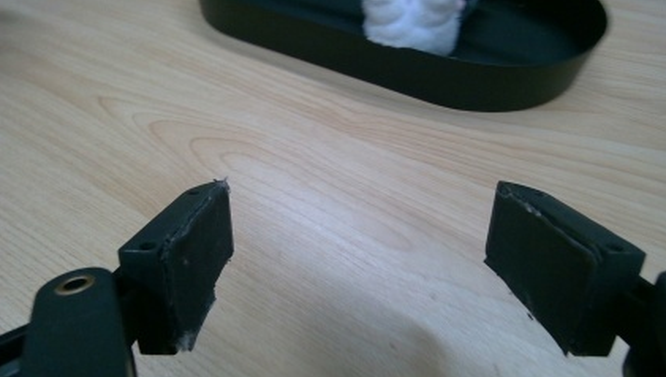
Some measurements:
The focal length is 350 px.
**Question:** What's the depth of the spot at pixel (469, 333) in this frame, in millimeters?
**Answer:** 121 millimeters

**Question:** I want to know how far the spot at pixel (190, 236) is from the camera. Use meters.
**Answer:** 0.073 meters

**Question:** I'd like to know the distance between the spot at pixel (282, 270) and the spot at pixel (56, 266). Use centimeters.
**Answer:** 9.2 centimeters

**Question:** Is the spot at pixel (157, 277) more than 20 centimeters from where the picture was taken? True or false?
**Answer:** false

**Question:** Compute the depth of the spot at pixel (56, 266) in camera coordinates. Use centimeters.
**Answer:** 13.8 centimeters

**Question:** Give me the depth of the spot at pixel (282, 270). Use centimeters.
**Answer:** 13.7 centimeters

